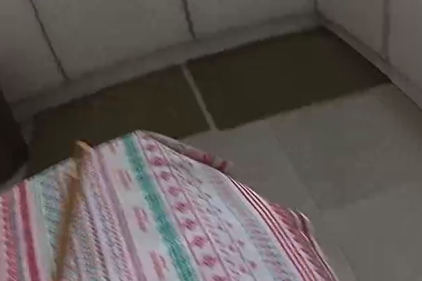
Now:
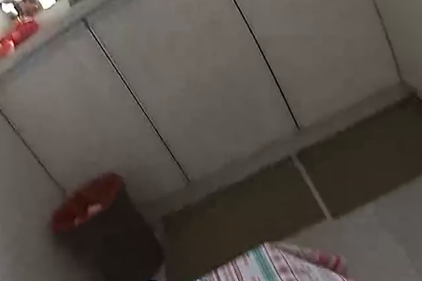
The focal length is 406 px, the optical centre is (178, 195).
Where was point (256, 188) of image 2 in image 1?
[137, 92]
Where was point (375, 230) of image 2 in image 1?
[265, 148]
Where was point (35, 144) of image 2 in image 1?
out of view
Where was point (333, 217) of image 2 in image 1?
[219, 129]
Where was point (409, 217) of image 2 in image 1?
[307, 141]
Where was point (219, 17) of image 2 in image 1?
out of view
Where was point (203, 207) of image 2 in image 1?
[77, 108]
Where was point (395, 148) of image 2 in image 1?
[297, 72]
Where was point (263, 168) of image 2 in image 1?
[148, 73]
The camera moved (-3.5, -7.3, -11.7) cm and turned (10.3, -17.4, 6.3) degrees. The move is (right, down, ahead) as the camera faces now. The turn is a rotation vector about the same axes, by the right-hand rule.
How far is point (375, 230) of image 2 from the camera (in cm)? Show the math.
In image 1: (265, 148)
Lens distortion: too large to triangulate
Estimated depth ≈ 91.7 cm
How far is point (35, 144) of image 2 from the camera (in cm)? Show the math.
In image 1: out of view, so can't triangulate
Estimated depth ≈ 129.5 cm
